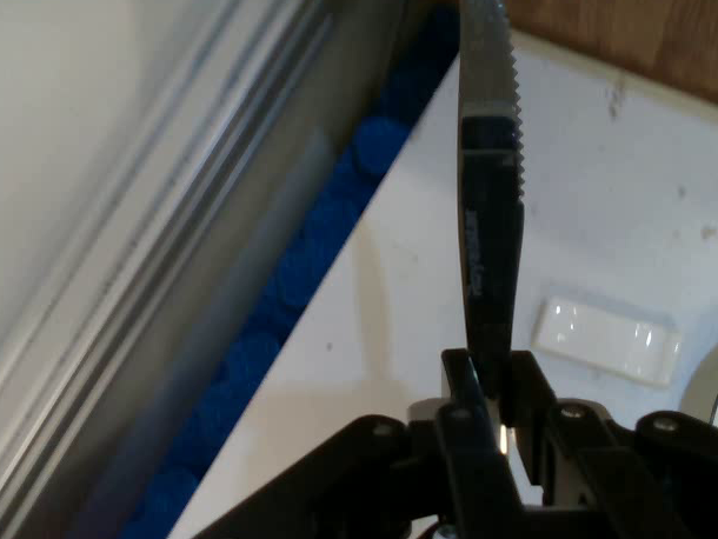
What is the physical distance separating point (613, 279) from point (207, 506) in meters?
0.286

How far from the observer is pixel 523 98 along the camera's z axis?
45.6cm

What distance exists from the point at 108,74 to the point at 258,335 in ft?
0.889

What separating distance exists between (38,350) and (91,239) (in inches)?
3.33

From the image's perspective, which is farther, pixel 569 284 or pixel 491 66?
pixel 569 284

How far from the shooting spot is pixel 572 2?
0.405 m

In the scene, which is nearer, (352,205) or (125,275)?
(125,275)

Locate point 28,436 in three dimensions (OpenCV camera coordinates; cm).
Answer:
(-22.5, 11.4, 49.3)

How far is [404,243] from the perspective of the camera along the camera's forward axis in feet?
1.493

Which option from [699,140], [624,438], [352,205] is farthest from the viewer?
[352,205]

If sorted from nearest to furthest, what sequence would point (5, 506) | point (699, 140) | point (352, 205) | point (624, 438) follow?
point (624, 438) < point (699, 140) < point (5, 506) < point (352, 205)

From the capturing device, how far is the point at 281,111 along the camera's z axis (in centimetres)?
55.6

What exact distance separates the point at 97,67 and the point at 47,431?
0.254m

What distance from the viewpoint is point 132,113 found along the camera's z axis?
20.47 inches

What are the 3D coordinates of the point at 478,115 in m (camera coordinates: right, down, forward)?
(0.024, -0.031, 0.144)

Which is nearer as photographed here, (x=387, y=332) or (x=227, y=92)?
(x=387, y=332)

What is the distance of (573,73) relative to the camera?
0.451m

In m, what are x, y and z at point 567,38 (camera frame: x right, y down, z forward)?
(0.129, -0.143, 0.442)

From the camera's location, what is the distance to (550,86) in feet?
1.486

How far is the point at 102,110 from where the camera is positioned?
507mm

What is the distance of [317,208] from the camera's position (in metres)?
0.691

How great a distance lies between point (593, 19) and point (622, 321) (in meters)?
0.174
